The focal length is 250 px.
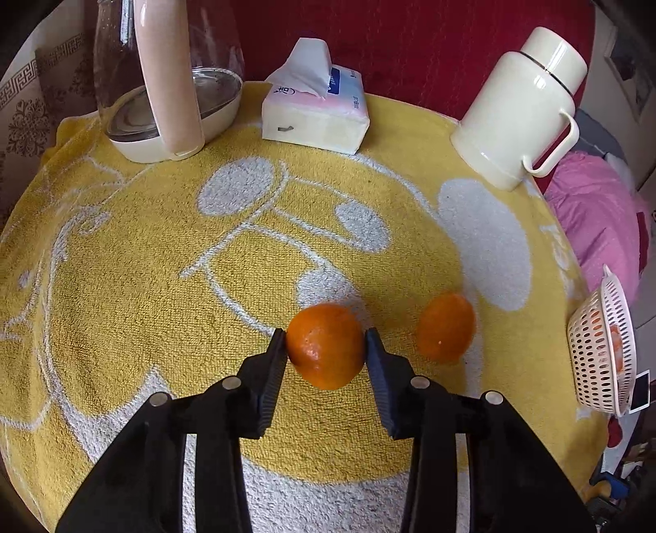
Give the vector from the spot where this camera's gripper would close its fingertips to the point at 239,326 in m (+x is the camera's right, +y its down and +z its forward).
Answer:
(-0.048, -0.004, 0.002)

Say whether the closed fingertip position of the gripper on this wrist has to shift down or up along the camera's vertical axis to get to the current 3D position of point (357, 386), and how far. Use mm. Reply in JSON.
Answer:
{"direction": "down", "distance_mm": 31}

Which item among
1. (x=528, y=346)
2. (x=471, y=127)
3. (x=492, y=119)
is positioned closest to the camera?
(x=528, y=346)

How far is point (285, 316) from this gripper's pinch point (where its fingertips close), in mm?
26

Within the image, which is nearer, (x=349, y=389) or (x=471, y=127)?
(x=349, y=389)

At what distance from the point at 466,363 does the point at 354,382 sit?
0.085 m

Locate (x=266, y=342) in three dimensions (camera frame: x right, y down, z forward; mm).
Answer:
(-32, 39, 132)

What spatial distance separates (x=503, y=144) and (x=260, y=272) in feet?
1.011

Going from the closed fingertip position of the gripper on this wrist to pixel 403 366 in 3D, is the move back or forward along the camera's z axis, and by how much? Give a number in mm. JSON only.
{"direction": "back", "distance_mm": 43}

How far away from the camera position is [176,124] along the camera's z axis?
0.115 m

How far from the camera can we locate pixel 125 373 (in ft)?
0.336

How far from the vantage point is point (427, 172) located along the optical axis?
0.233 m

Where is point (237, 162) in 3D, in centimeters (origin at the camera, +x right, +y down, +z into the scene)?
(-7.3, -8.9, 18.6)

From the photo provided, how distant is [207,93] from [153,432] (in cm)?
25.5

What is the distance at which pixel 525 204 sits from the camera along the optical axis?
0.886 ft

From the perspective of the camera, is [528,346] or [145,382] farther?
[528,346]

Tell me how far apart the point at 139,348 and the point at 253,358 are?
82 mm

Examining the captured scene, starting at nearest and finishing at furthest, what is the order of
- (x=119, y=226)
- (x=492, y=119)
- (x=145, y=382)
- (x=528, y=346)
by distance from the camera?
1. (x=145, y=382)
2. (x=119, y=226)
3. (x=528, y=346)
4. (x=492, y=119)

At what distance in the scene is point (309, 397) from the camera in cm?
12.4

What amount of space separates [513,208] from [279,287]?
299 millimetres

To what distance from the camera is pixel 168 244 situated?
0.463 feet

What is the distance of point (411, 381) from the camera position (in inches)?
3.04

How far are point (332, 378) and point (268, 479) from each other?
0.072 metres

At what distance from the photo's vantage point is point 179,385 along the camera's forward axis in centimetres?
11.0

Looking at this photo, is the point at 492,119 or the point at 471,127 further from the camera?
the point at 471,127

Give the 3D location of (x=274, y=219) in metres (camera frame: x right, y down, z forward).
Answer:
(-0.034, -0.034, 0.164)

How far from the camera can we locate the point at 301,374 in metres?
0.109
